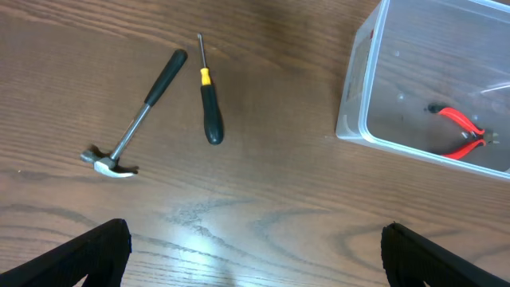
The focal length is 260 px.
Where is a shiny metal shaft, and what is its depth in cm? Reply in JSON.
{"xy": [144, 111], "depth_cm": 33.2}
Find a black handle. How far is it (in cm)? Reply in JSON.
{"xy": [178, 60], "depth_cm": 33.6}
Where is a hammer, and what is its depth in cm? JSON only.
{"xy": [105, 160], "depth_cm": 31.6}
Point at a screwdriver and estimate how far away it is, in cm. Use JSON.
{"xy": [213, 122], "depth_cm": 32.9}
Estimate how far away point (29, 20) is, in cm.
32.7
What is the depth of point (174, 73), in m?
0.337
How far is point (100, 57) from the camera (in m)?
0.333
